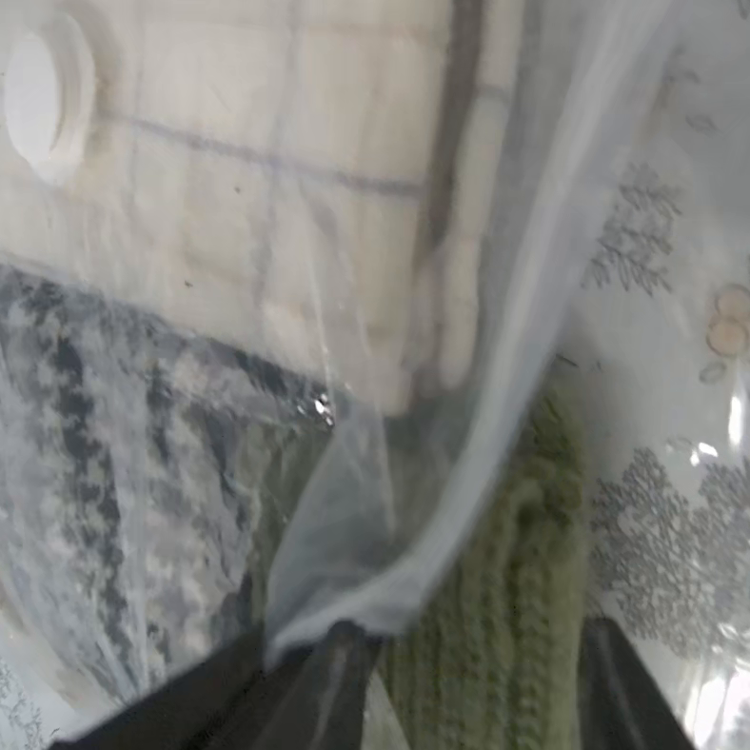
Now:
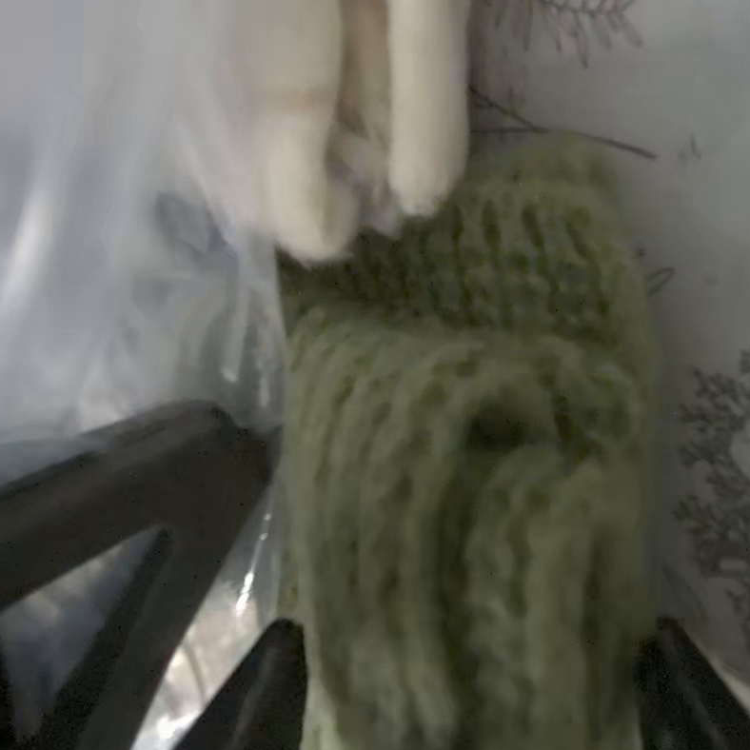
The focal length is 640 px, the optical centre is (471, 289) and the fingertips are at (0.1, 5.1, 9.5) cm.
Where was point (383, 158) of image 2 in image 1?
[437, 355]
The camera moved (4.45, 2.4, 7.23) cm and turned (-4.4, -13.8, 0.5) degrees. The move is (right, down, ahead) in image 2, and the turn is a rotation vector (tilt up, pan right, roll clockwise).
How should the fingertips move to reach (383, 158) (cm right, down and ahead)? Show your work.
Same point in image 1: (437, 355)
Lens distortion: small
Without the rotation = (437, 355) rotated by (4.4, 13.8, -0.5) degrees = (593, 306)
Disparity in x = 593 - 383 = 210 px
Pixels from centre = 593 - 471 = 122 px
Depth = (focal length * move right - pixels from centre * move ahead) / disparity = (640 * 4.45 - 122 * 7.23) / 210 = (2848 - 882.06) / 210 = 1965.94 / 210 = 9.4 cm
Right of the camera = (x - centre x) * depth / focal length = (383 - 471) * 9.4 / 640 = -1.3 cm
Down from the camera = (y - centre y) * depth / focal length = (158 - 289) * 9.4 / 640 = -1.9 cm
From the fingertips = (right, down, depth) - fingertips = (-1.3, -1.9, 9.4) - (0.1, 5.1, 9.5) = (-1.4, -7.0, -0.1) cm
Between the fingers? no
